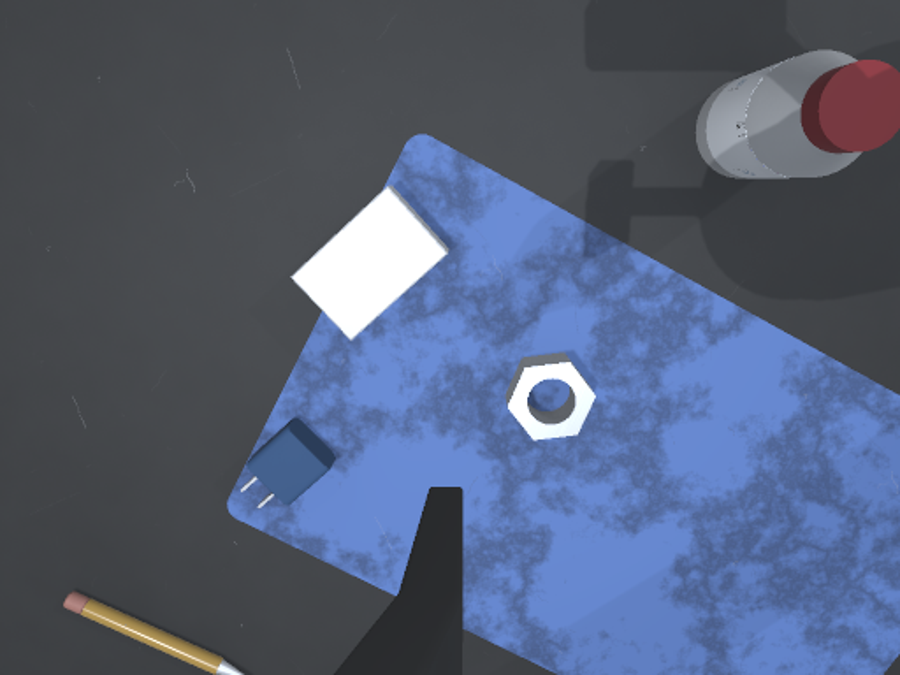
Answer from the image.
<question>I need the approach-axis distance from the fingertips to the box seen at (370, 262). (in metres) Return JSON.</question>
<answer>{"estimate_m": 0.241}</answer>
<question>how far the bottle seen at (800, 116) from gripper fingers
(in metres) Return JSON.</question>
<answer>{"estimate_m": 0.204}</answer>
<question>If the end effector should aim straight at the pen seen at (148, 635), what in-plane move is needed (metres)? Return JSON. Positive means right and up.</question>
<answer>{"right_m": -0.226, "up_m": -0.202}</answer>
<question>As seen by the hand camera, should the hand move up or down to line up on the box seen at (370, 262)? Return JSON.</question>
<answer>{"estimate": "up"}</answer>
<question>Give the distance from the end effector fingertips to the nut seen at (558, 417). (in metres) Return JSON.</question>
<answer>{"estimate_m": 0.260}</answer>
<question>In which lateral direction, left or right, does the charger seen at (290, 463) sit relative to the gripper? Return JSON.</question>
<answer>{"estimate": "left"}</answer>
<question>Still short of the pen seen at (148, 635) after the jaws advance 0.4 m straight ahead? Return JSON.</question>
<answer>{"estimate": false}</answer>
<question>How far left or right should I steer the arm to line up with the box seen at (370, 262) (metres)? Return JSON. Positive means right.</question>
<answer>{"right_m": -0.091}</answer>
